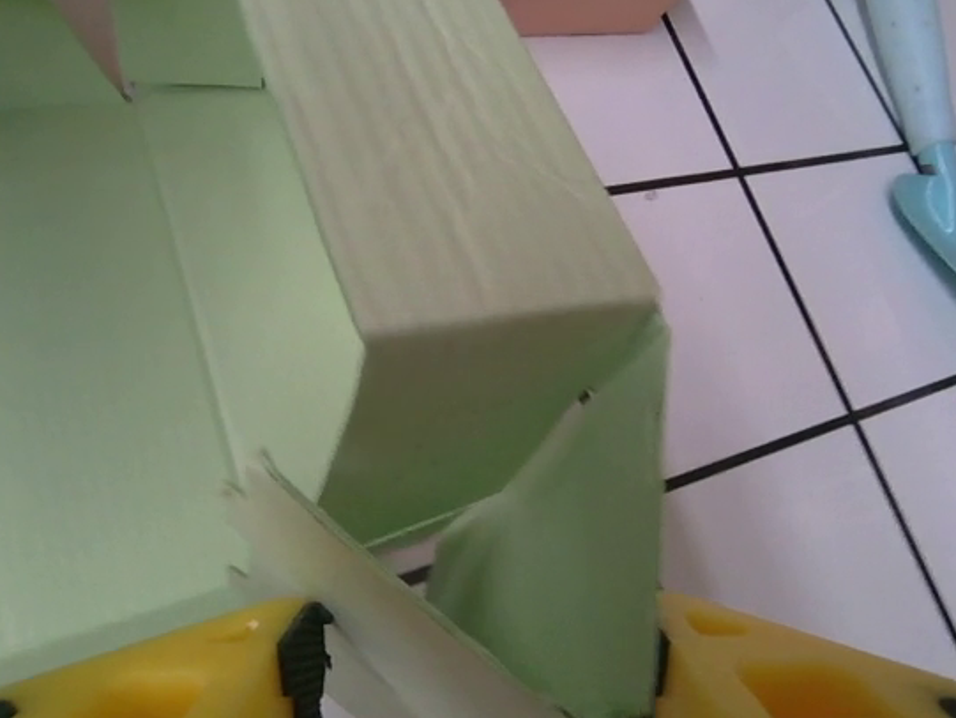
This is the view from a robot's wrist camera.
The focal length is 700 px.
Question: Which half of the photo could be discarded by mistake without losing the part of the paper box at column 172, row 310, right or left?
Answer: right

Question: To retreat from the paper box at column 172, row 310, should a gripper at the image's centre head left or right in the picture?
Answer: right

